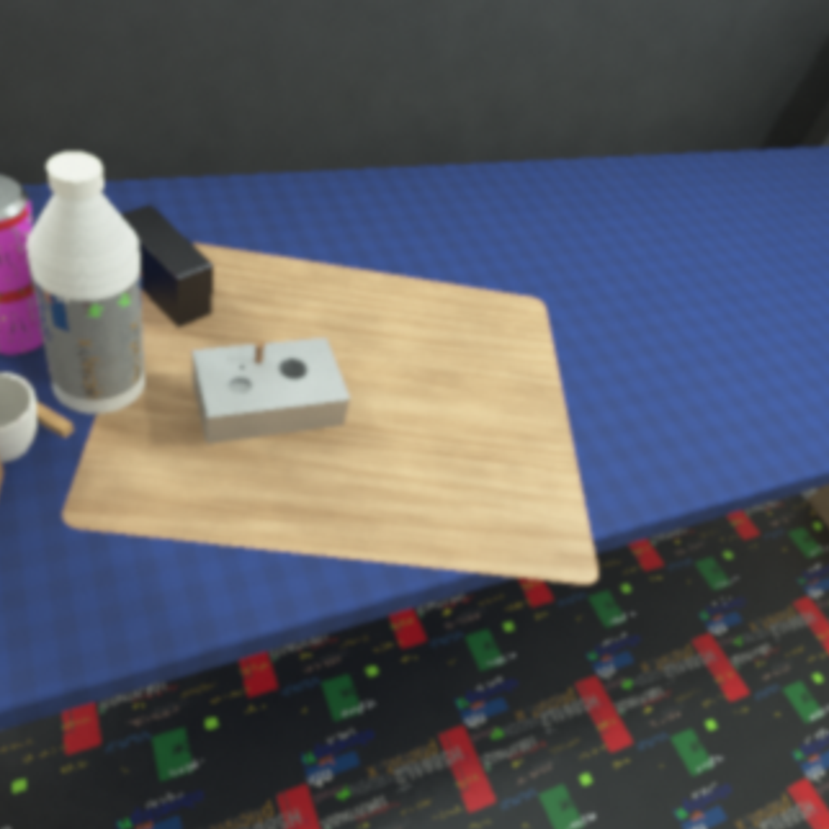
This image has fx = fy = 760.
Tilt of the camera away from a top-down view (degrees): 43°
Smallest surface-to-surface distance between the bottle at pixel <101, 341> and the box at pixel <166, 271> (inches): 1.9 inches
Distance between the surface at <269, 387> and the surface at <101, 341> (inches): 4.9 inches
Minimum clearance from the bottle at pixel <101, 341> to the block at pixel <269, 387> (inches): 1.4 inches
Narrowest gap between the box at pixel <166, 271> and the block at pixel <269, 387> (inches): 2.3 inches
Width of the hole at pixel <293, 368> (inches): 0.9 inches
